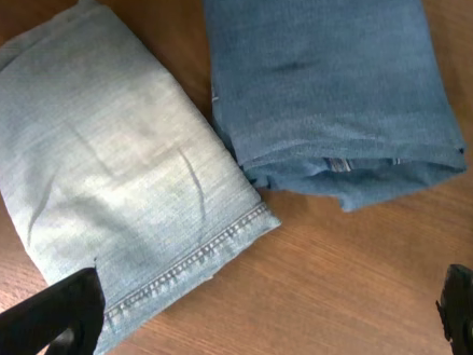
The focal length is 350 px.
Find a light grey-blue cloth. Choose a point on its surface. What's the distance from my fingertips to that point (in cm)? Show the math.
Where the fingertips would meet: at (272, 285), depth ~ 9.5 cm
Light grey-blue cloth: at (131, 199), depth ~ 26.5 cm
Forward = object depth - fingertip depth = 26.5 - 9.5 = 17.0 cm
Right of the fingertips ~ -10.8 cm
Down from the fingertips ~ -0.6 cm
Total distance = sqrt(forward**2 + right**2 + down**2) = sqrt(17.0**2 + (-10.8)**2 + (-0.6)**2) = 20.1 cm
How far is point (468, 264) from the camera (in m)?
0.300
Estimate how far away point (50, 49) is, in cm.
27.7
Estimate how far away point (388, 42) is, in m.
0.280
